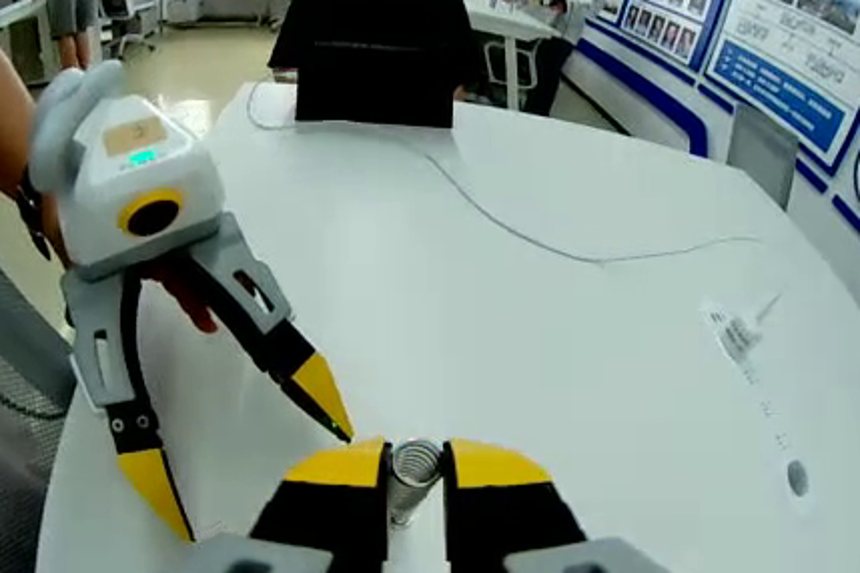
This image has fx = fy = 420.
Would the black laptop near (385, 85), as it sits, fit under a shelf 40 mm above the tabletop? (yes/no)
No.
